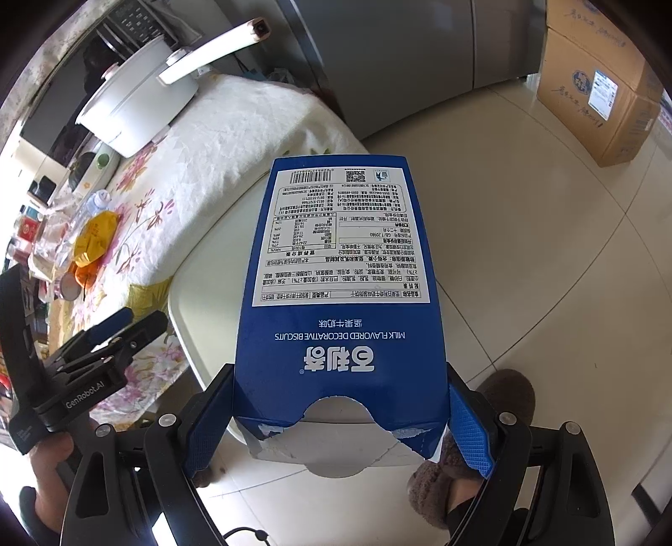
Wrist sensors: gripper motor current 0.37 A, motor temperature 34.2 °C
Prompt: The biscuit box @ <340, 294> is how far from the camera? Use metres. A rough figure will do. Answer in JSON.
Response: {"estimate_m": 0.11}

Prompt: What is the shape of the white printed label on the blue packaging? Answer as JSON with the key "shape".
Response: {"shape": "rectangular"}

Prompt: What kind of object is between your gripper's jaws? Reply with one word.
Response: Box

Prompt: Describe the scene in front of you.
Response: A blue package with a white printed label is held between the gripper's jaws above a pale tiled floor. To the left is a table with a floral cloth, holding a white pot with a long handle and assorted items. Cardboard boxes stand on the floor at the upper right, and someone wearing fuzzy brown slippers is standing nearby.

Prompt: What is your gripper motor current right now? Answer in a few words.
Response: 0.37 A

